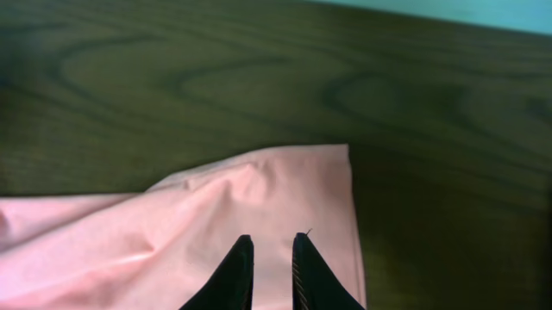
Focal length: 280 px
The gap between the jaw tips and the pink cloth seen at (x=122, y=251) is about 5.9 inches.
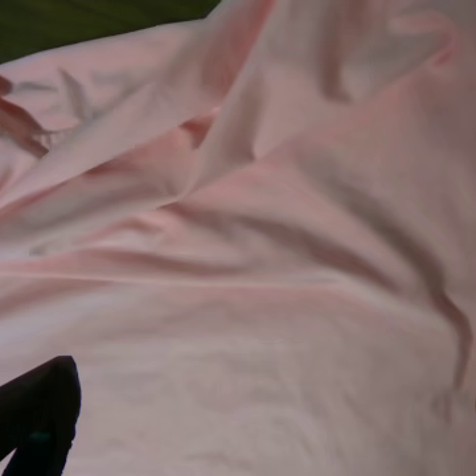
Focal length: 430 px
The gap between the jaw tips and the garment seen at (x=198, y=204) is about 6.7 inches.
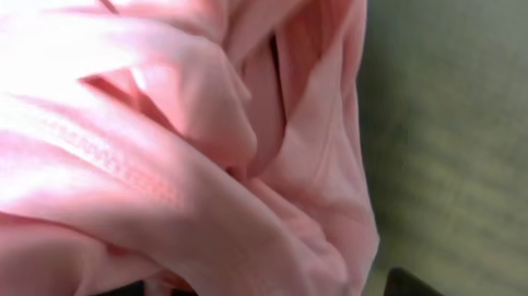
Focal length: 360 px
The gap between the jaw tips and the pink cloth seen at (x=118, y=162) is about 1.9 inches.
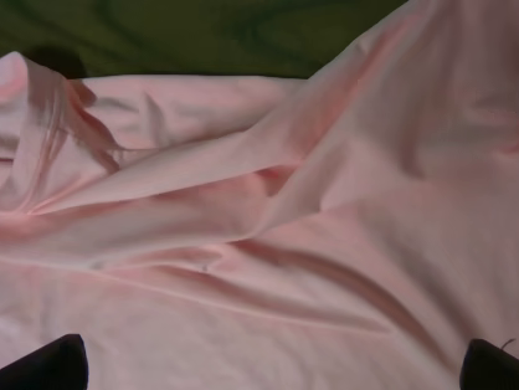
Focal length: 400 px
The gap between the jaw tips and the pink cloth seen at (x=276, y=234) is about 6.0 inches.
